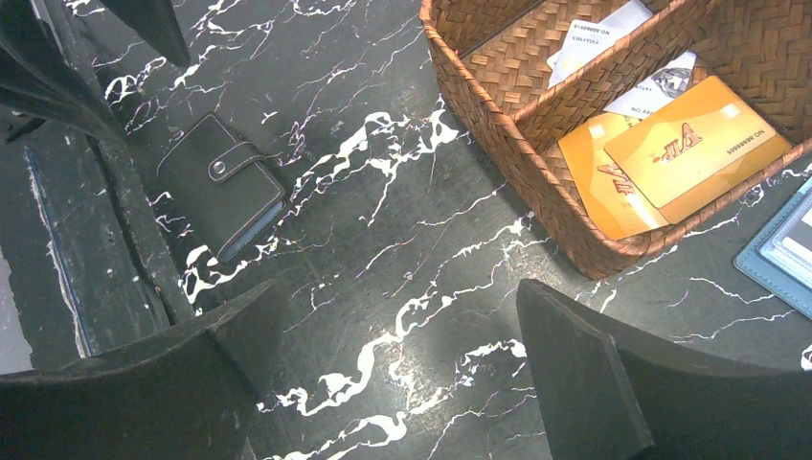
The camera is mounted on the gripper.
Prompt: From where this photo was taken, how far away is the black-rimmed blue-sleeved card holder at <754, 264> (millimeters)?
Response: roughly 244 millimeters

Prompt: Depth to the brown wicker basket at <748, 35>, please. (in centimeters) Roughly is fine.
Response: roughly 24 centimeters

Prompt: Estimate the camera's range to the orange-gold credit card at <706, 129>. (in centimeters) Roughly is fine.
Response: roughly 26 centimeters

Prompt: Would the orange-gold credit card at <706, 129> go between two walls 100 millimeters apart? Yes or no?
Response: yes

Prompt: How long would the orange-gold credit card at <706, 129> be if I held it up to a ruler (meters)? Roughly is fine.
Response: roughly 0.08 meters

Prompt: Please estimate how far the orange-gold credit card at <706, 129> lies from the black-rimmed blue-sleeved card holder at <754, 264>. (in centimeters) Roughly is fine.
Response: roughly 9 centimeters

